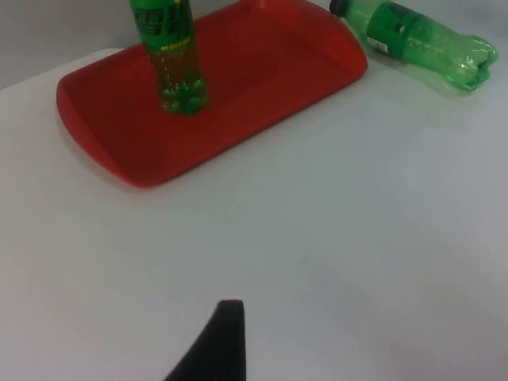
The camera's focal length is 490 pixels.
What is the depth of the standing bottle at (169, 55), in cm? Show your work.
Actual size ≈ 5.5 cm
Edges: (149, 59), (196, 50)
Size in pixels = sqrt((196 - 149)^2 + (59 - 50)^2) = 48 px
Distance = focal length * actual size / size in pixels = 490 * 5.5 / 48 = 56.1 cm
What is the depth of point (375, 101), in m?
0.60
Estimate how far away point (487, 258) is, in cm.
45.1
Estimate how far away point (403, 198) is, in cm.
50.4
